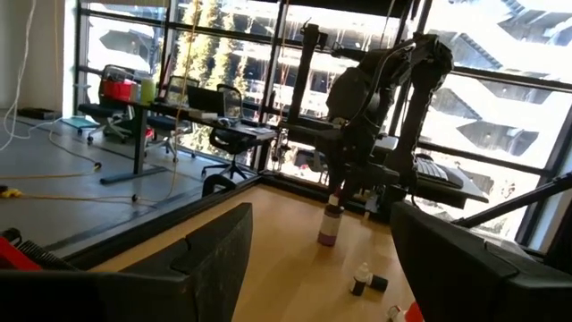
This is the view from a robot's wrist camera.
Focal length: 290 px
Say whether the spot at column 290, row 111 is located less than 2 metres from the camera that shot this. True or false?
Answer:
true
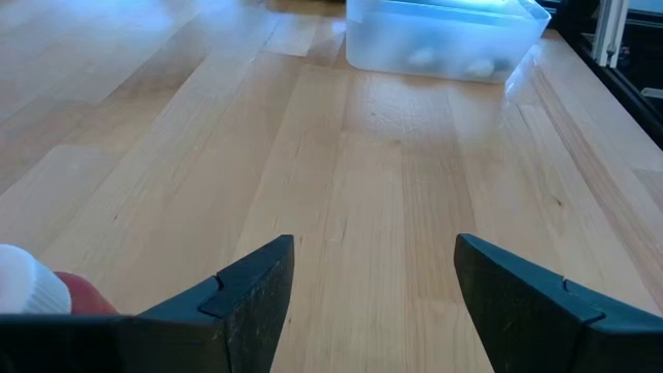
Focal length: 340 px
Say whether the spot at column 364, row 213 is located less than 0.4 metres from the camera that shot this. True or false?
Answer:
true
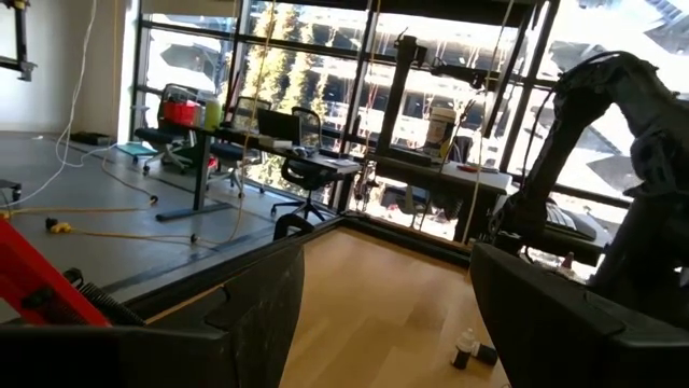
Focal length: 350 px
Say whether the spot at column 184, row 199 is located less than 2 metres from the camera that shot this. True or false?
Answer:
false
